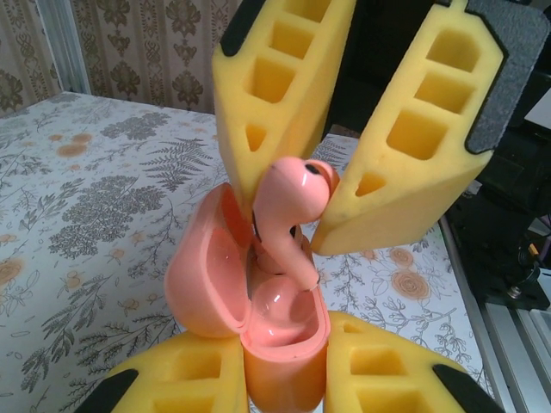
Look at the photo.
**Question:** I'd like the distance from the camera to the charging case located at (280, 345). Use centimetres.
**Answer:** 7.8 cm.

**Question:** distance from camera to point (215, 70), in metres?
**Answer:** 0.079 m.

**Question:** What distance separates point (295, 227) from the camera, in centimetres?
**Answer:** 8.0 cm.

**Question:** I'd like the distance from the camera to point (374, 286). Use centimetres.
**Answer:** 33.9 cm.

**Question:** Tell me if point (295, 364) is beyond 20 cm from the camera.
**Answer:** Nope.

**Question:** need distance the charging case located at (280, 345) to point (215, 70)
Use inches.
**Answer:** 2.6 in.

